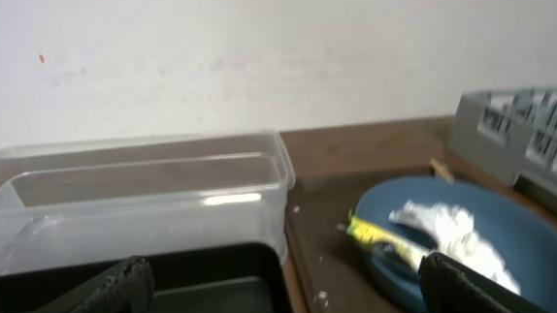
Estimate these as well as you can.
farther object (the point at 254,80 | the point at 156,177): The point at 254,80
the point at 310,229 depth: 38.4 cm
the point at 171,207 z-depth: 27.8 cm
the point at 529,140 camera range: 43.1 cm
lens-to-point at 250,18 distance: 54.3 cm
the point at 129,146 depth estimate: 38.0 cm
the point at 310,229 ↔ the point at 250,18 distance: 37.2 cm
